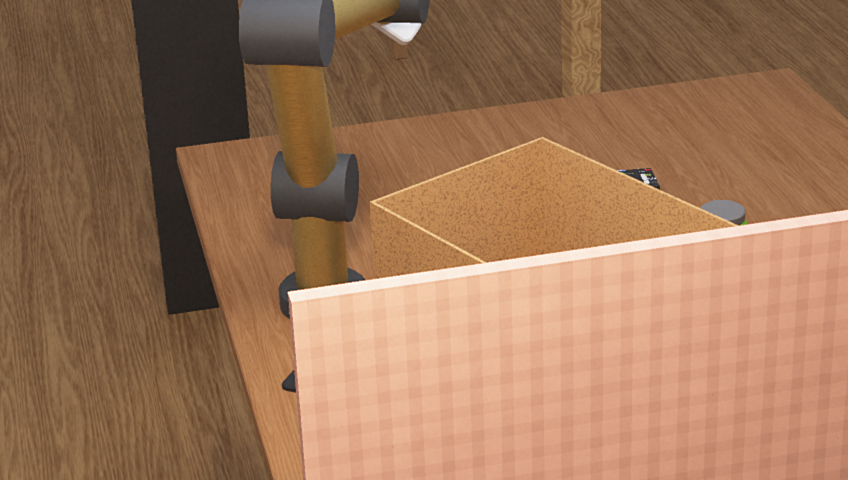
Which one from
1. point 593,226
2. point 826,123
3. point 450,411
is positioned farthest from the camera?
point 826,123

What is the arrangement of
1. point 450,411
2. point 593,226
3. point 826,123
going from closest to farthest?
point 450,411 < point 593,226 < point 826,123

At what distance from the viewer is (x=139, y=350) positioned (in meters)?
4.424

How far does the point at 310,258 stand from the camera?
259.5 cm

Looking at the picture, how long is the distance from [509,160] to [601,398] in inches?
29.42

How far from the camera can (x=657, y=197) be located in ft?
8.068

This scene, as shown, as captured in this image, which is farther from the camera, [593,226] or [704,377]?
[593,226]

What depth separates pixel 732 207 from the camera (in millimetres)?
2585

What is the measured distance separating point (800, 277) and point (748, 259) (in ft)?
0.209

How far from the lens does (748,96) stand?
128.80 inches

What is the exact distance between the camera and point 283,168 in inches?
100.28

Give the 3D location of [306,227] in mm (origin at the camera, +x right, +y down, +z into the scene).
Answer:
(-160, -17, 2574)

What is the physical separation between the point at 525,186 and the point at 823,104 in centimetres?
82.5

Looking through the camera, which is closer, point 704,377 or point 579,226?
point 704,377

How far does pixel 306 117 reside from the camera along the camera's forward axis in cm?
245.0

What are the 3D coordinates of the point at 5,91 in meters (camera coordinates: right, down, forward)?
(-1.303, -0.462, 5.873)

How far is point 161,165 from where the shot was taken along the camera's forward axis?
4.388 meters

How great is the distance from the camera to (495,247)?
2631mm

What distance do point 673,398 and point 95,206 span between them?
341.2cm

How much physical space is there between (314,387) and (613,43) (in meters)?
4.354

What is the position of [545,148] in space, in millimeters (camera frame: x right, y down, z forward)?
(168, -127, 2616)

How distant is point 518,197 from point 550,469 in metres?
0.765
